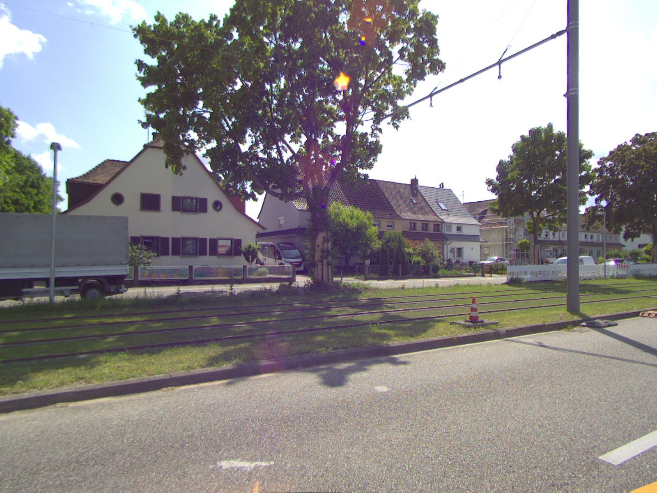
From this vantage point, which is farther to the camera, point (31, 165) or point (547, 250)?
point (547, 250)

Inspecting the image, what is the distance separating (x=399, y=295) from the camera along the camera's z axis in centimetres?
1538

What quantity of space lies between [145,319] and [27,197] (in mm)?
35807

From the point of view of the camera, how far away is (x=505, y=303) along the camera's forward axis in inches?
519

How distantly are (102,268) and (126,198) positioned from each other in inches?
576

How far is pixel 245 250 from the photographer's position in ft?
93.3

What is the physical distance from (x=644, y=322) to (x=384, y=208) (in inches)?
1399

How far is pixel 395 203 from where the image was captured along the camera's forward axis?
4637 cm

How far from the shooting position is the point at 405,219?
45.0 meters

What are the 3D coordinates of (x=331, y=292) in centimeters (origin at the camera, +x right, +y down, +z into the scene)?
(9, 170, 1557)

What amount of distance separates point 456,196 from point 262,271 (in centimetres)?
3433

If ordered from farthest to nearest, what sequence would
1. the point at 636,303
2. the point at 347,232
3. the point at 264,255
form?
the point at 264,255, the point at 347,232, the point at 636,303

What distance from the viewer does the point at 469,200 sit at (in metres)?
62.6

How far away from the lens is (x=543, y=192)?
25360 mm

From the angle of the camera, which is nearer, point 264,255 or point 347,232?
point 347,232

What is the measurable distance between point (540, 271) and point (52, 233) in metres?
26.1

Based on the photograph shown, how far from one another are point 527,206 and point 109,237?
25.3 m

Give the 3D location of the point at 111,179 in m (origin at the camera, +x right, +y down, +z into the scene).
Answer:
(-13.89, -4.10, 25.33)

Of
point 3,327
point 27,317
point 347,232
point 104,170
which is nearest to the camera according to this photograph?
point 3,327

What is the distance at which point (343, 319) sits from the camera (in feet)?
31.4

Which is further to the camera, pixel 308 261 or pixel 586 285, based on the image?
pixel 586 285

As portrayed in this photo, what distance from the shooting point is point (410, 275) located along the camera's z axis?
3118 centimetres

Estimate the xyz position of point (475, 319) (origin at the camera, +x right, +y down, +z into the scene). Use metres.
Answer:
(3.10, 1.48, 8.69)
